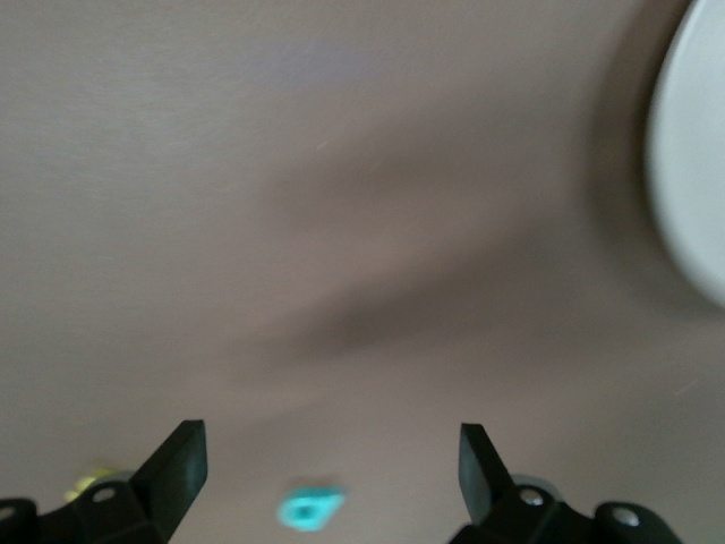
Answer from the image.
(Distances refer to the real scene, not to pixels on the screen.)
Prompt: How far off is the spot at pixel <230, 442> from the spot at pixel <673, 234>?
Response: 10.0 inches

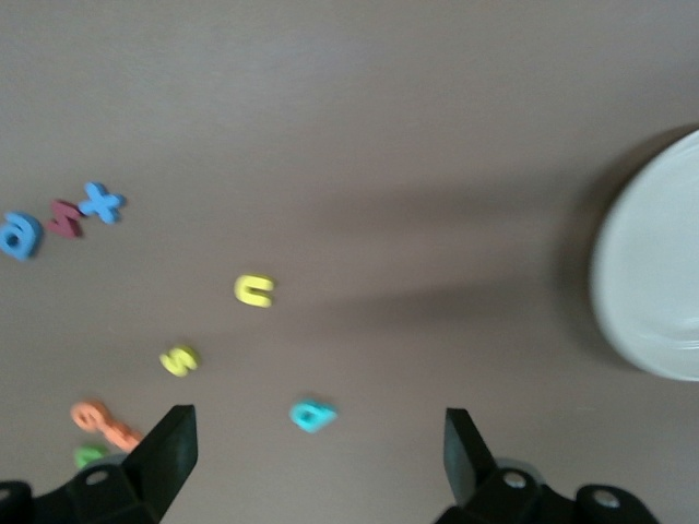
Prompt: How far off is the spot at pixel <317, 213> from the spot at pixel <387, 209>?
Response: 2.0 inches

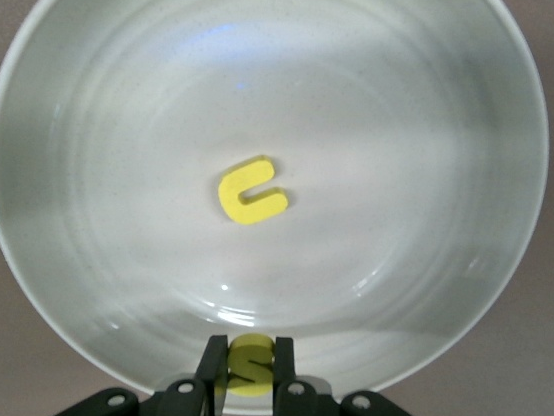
Prompt: How far off is the spot at pixel <540, 294> from the spot at pixel <268, 266>?
Response: 5.5 inches

